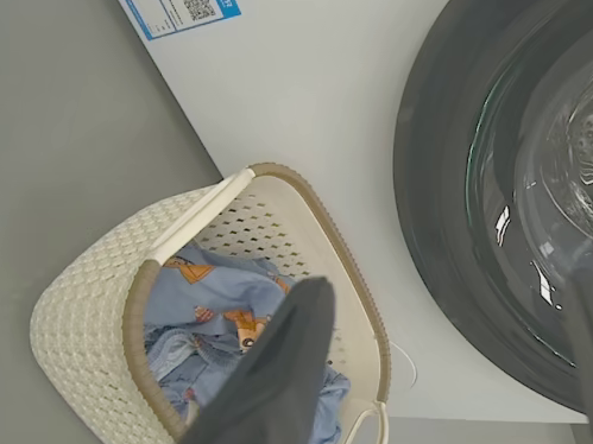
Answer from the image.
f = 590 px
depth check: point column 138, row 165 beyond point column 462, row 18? Yes.
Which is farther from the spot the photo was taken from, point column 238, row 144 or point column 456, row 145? Point column 238, row 144.
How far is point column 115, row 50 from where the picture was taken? 21 inches.
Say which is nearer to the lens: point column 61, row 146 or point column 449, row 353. Point column 61, row 146.
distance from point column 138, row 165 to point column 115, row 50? 4 inches.
